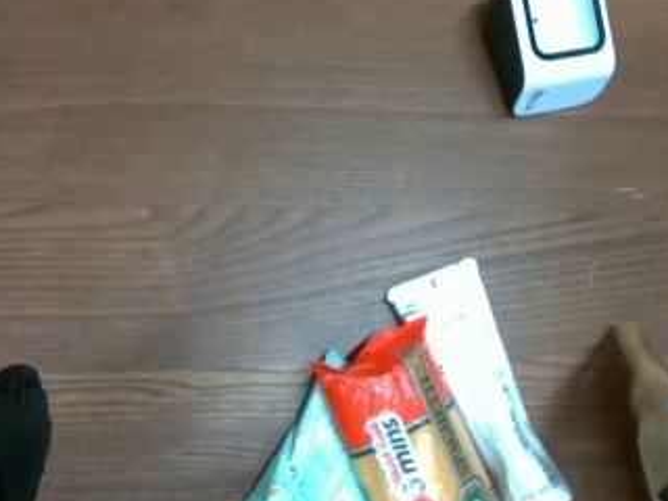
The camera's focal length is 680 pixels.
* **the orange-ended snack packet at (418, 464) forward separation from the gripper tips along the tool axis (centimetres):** 24.7
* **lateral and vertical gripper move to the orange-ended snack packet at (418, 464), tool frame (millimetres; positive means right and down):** [15, 307]
